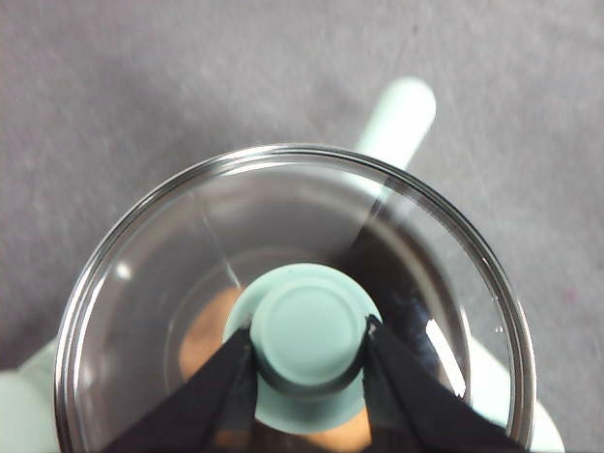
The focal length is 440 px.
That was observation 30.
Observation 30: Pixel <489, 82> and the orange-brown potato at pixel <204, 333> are 33.6 centimeters apart.
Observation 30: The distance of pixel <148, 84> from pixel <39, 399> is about 25.3 centimeters.
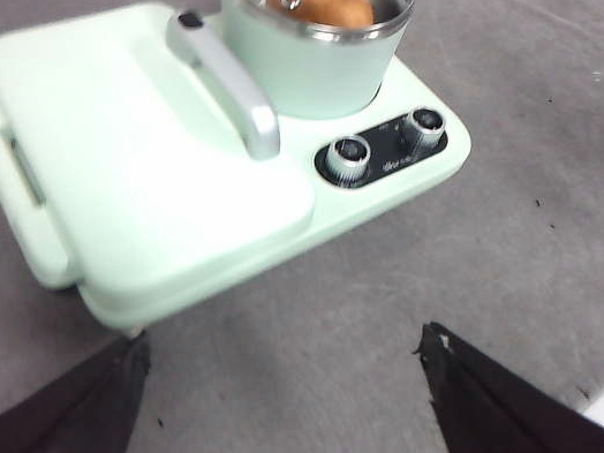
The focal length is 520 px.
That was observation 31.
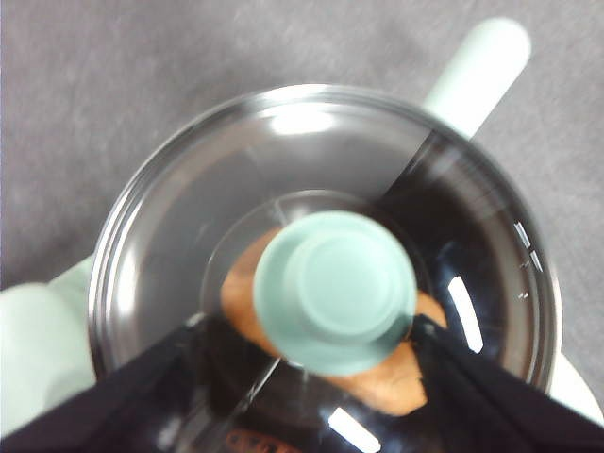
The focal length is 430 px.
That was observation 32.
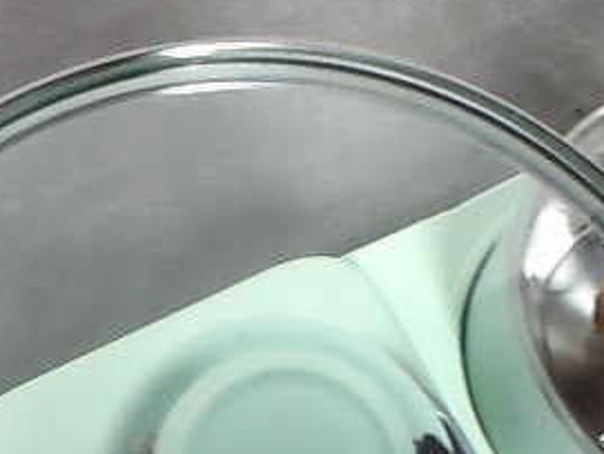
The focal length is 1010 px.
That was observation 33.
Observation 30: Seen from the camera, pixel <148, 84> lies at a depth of 36.9 centimeters.
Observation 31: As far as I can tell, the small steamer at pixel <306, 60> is 39.3 centimeters from the camera.
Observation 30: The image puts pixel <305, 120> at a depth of 36.6 centimeters.
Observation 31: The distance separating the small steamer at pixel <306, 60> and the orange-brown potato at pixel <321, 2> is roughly 5.8 centimeters.
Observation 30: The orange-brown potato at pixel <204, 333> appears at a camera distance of 17.8 centimeters.
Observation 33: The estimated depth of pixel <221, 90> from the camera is 17.5 centimeters.
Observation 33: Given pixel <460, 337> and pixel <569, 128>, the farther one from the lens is pixel <569, 128>.
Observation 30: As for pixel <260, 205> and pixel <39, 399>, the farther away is pixel <39, 399>.
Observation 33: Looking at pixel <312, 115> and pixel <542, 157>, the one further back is pixel <312, 115>.
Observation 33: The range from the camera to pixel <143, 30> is 50.5 centimeters.
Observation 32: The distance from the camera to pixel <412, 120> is 17.0 centimeters.
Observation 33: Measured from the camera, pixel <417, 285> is 40.0 centimeters away.
